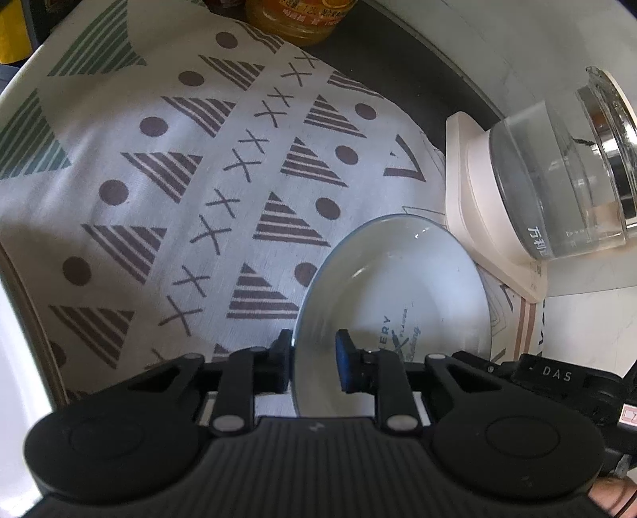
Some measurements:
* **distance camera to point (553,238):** 0.183 meters
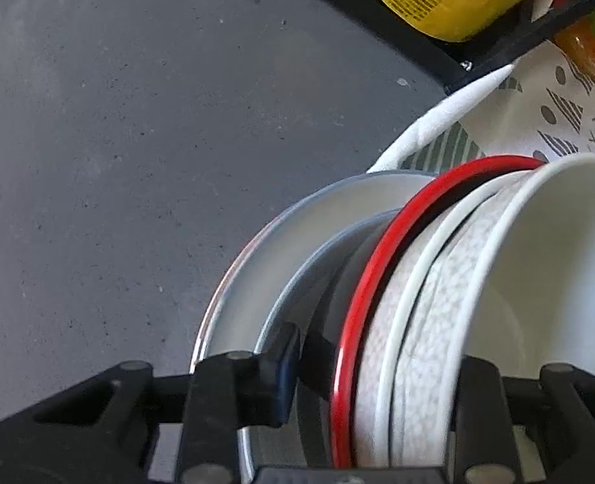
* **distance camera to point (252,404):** 0.100 meters
